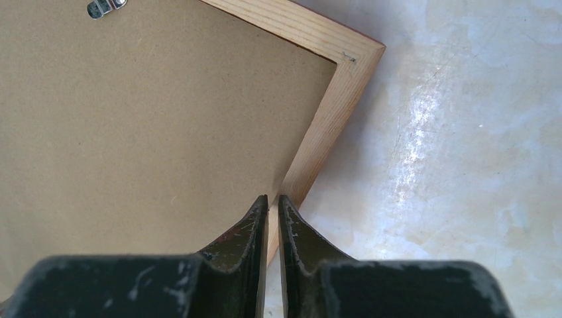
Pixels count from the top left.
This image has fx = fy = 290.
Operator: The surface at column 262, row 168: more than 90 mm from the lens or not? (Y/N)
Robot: Y
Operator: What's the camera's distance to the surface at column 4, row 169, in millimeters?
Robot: Around 226 mm.
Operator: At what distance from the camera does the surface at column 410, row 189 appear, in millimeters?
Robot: 150 mm or so.
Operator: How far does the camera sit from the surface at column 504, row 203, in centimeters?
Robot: The depth is 14.0 cm.
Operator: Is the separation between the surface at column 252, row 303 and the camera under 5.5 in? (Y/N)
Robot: Y
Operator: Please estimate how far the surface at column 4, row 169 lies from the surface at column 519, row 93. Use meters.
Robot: Around 0.339 m.
